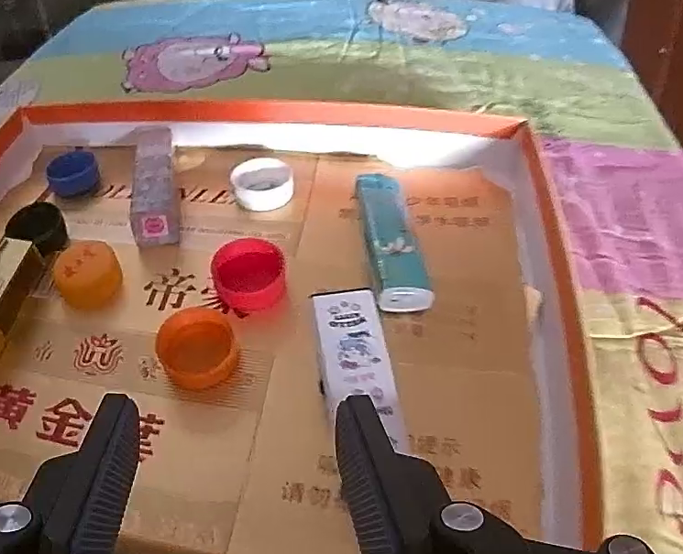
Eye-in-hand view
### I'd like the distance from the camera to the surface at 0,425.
18.6 centimeters

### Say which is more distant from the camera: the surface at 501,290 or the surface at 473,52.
the surface at 473,52

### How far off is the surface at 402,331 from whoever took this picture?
22.3 centimeters

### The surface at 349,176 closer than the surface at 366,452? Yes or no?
no

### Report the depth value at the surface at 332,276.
24.2 centimeters

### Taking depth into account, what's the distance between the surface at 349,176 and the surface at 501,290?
10.3 centimeters

